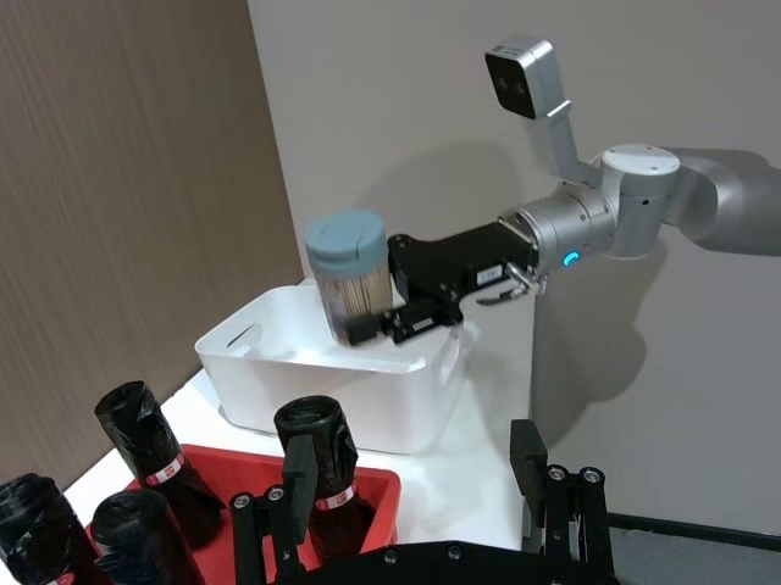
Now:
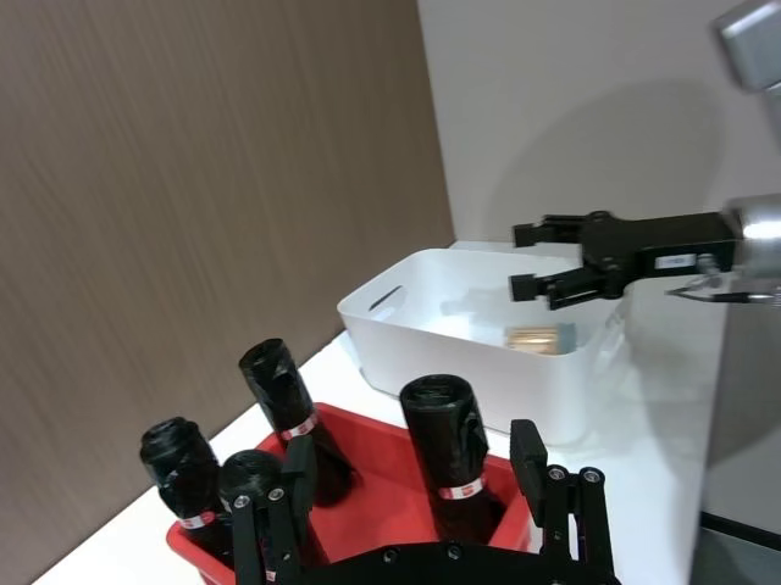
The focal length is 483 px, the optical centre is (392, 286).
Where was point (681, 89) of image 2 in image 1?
[487, 148]
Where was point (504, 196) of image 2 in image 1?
hidden
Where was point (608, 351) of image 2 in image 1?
[447, 367]
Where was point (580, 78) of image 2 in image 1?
[409, 134]
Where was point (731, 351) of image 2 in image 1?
[541, 361]
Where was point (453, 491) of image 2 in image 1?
[328, 501]
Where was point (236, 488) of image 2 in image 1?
[115, 529]
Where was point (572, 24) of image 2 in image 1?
[400, 89]
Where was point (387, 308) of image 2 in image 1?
[244, 345]
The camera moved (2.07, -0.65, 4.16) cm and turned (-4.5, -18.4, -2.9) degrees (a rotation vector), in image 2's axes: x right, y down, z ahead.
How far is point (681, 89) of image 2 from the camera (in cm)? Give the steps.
Match in image 1: (487, 148)
Lens distortion: small
Corrected for the turn = (487, 148) rotated by (4.5, 18.4, 2.9) degrees = (681, 94)
Shift in y = 94 − 89 = 5 px, too small to triangulate
Depth by eye ≈ 68.9 cm
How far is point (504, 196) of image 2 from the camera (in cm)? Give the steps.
Match in image 1: hidden, so can't triangulate
Depth by eye ≈ 91.5 cm
